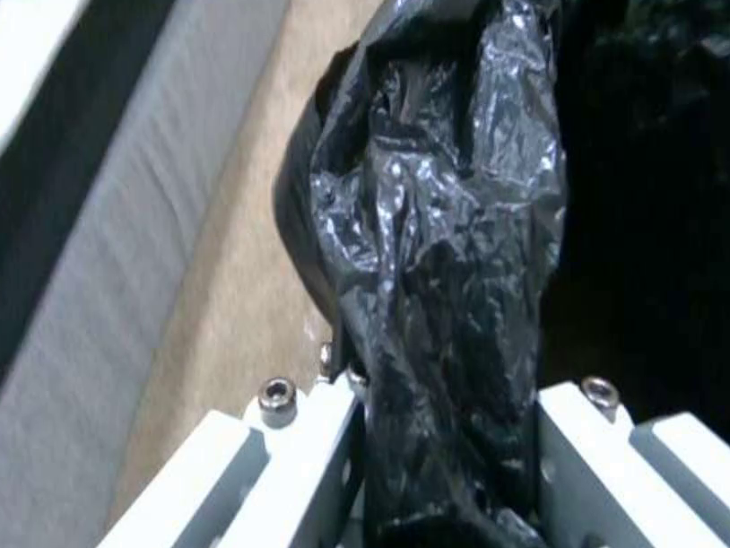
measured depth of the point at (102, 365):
43.9 centimetres
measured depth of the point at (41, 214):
35.1 centimetres
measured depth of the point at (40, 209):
35.0 centimetres
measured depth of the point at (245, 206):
64.8 centimetres
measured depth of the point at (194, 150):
56.5 centimetres
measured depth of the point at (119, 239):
43.9 centimetres
